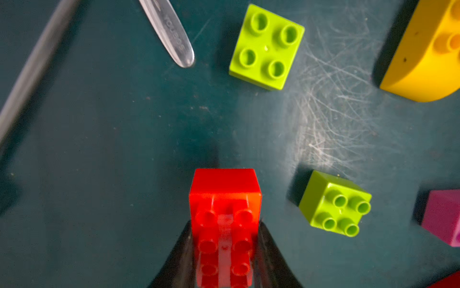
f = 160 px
end-effector offset to the lime green square studded brick at x=270, y=35 (centimetres; positive means right and up and forward) = [+2.4, +9.6, +4.2]
